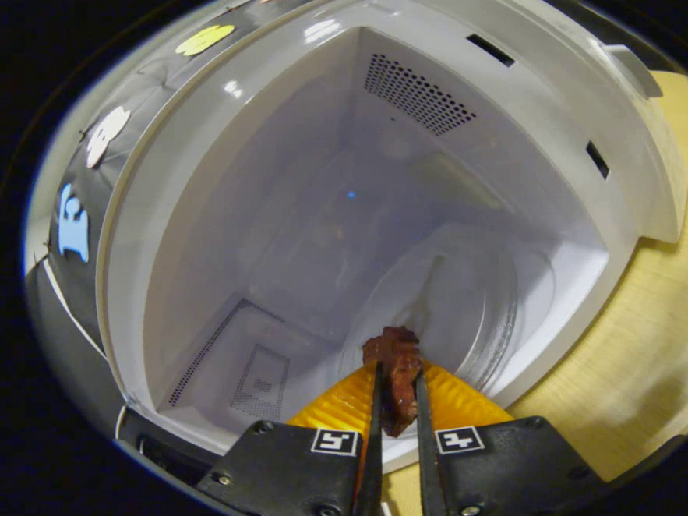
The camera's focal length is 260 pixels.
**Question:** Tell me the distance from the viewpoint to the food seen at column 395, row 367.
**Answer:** ~4.7 inches.

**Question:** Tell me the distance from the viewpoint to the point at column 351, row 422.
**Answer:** ~3.1 inches.

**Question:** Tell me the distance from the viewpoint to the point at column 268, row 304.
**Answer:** ~15.1 inches.

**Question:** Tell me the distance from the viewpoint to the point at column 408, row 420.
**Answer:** ~3.5 inches.

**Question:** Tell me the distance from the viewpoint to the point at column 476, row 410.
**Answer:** ~2.9 inches.

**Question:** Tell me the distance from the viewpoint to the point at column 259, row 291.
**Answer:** ~15.0 inches.

